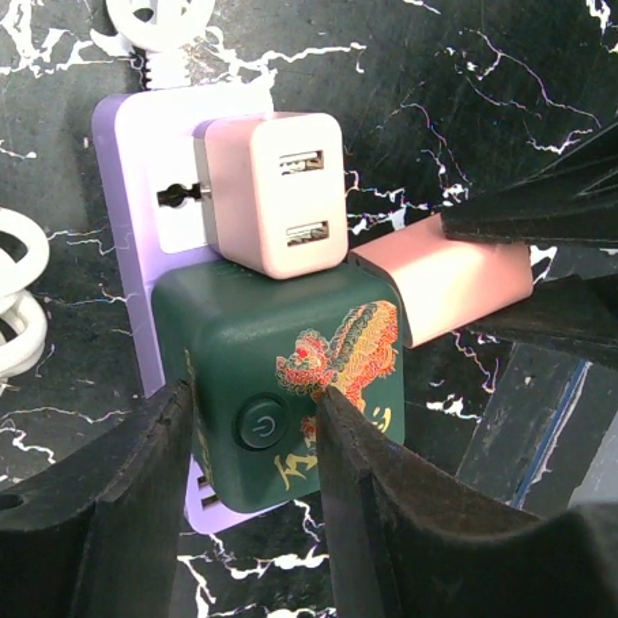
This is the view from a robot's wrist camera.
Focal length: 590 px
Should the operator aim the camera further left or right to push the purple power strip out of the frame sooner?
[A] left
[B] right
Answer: [B] right
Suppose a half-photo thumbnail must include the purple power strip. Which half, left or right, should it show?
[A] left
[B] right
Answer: [A] left
